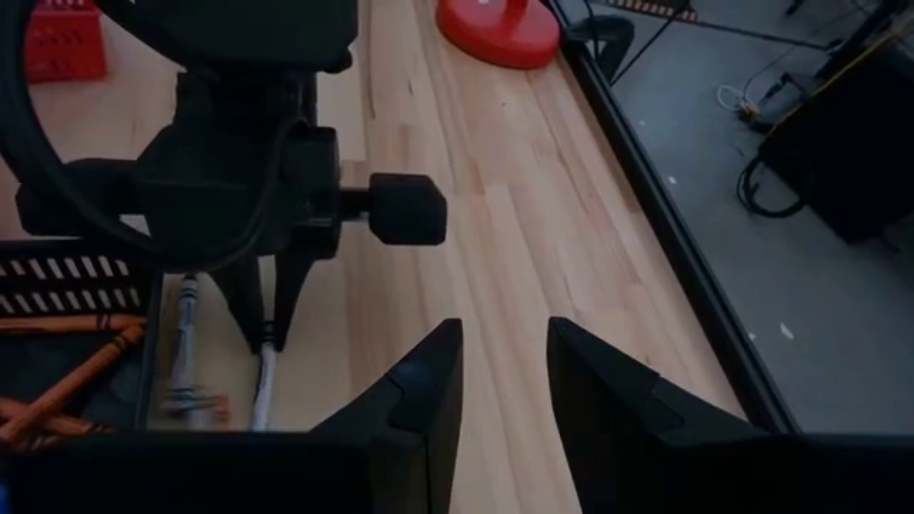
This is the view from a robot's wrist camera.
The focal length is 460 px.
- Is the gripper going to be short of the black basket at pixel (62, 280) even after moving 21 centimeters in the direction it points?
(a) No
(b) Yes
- a
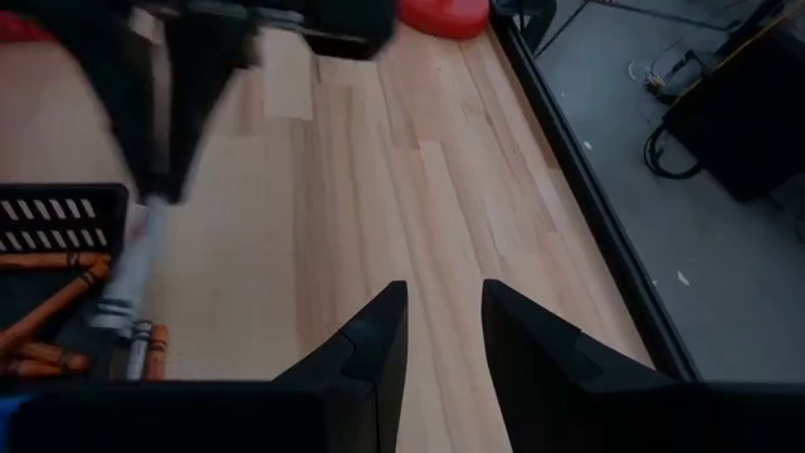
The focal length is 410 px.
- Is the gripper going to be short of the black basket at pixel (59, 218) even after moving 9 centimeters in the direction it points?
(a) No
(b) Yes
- b
